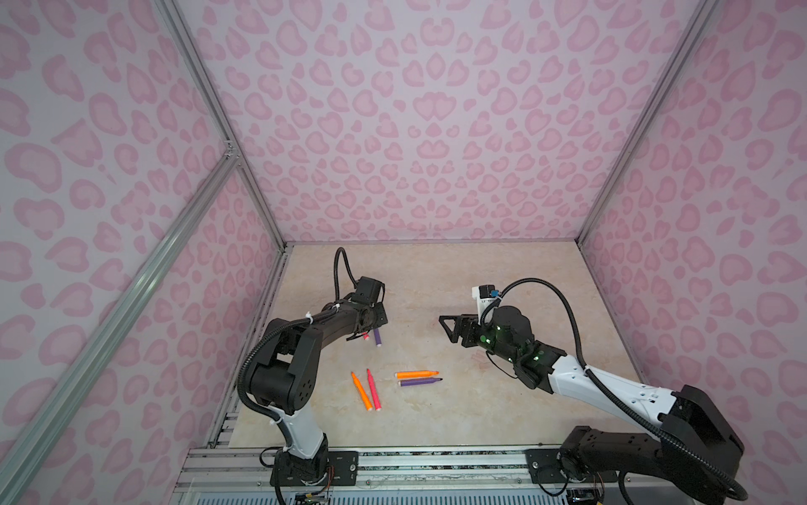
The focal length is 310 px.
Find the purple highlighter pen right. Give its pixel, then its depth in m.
(404, 382), 0.878 m
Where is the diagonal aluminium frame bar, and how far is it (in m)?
(190, 213), 0.752 m
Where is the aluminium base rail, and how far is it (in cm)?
(489, 469), 75.7 cm
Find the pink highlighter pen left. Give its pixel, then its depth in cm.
(372, 384), 87.4 cm
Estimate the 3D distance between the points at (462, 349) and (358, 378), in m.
0.31
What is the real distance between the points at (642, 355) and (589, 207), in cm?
52.9
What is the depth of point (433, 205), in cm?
114.8
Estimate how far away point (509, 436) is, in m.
0.81
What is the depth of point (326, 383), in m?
0.89
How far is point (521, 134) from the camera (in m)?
0.95
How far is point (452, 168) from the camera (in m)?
1.03
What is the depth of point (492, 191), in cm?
109.6
